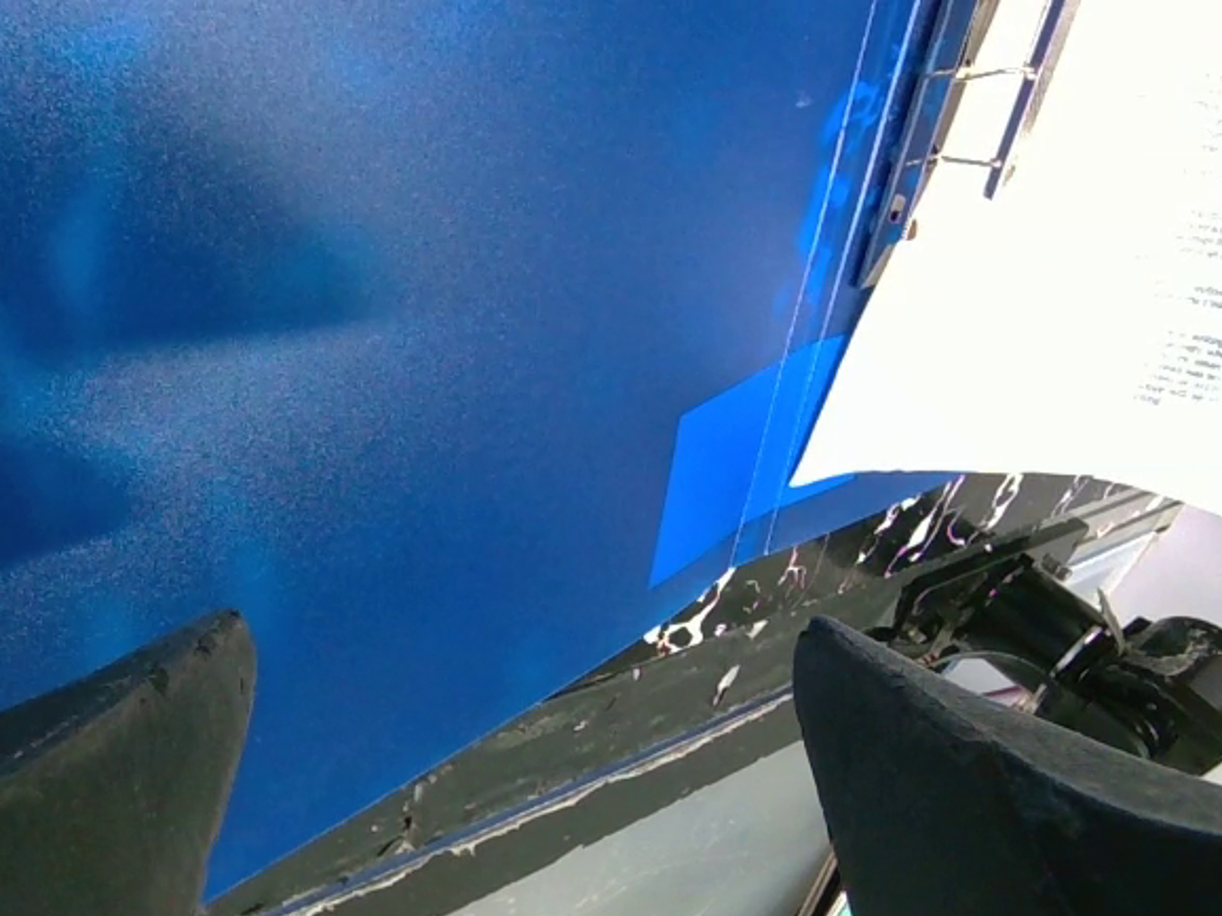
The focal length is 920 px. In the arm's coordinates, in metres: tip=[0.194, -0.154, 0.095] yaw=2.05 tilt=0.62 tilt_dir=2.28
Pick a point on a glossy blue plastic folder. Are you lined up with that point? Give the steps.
Glossy blue plastic folder: pixel (311, 307)
Where the gripper would land if lowered straight down: (313, 392)
Error right in the image ≈ 0.003 m
Error up in the image ≈ 0.020 m
Image right, in the arm's axes = (cos(yaw), sin(yaw)) = (cos(2.05), sin(2.05)) = (-0.461, 0.887)
Image up, in the arm's axes = (-sin(yaw), cos(yaw)) = (-0.887, -0.461)
Move = error right × image right + error up × image up = 0.003 × (-0.461, 0.887) + 0.020 × (-0.887, -0.461) = (-0.019, -0.007) m
Goal = tip + move = (0.194, -0.154) + (-0.019, -0.007) = (0.175, -0.161) m
Distance to move = √((-0.019)² + (-0.007)²) = 0.02025 m
Lined up (within 0.02 m)? 0.02025 ≥ 0.02, so no
